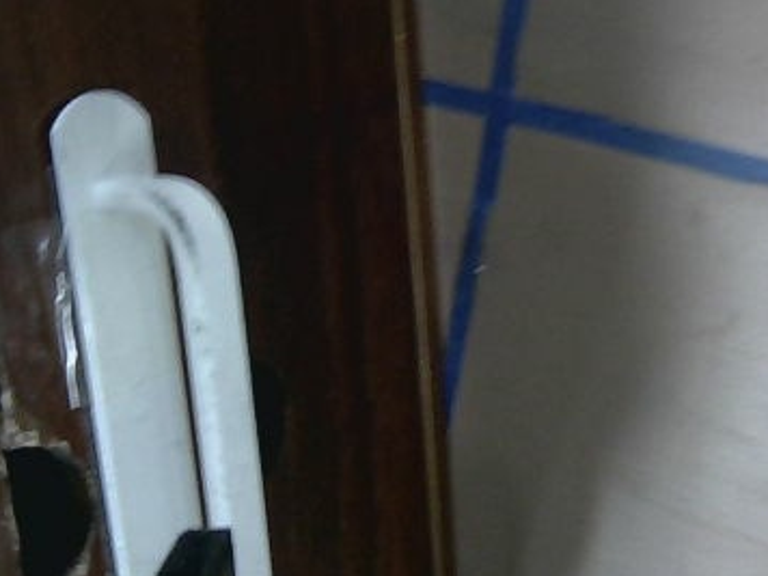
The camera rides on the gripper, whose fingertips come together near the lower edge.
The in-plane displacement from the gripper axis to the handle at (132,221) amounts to 9.6 centimetres to the left and 4.0 centimetres up.
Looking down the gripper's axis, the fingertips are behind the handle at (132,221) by 9.8 centimetres.
